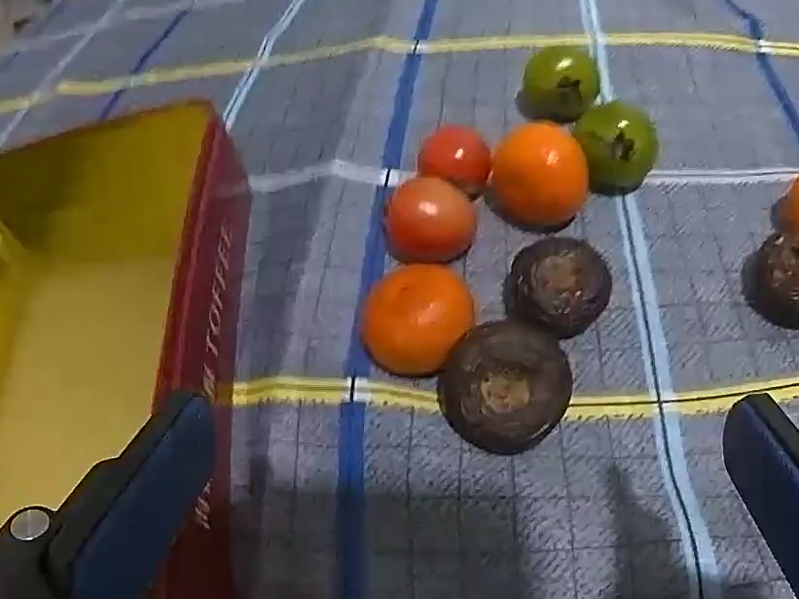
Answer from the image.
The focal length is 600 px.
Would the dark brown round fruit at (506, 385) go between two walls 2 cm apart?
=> no
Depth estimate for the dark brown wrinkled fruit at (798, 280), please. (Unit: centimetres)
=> 19.8 cm from the camera.
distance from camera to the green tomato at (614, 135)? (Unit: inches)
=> Roughly 9.7 in.
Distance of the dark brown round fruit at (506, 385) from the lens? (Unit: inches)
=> Roughly 7.1 in from the viewpoint.
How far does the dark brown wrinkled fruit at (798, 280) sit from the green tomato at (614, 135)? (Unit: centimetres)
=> 9.7 cm or so.
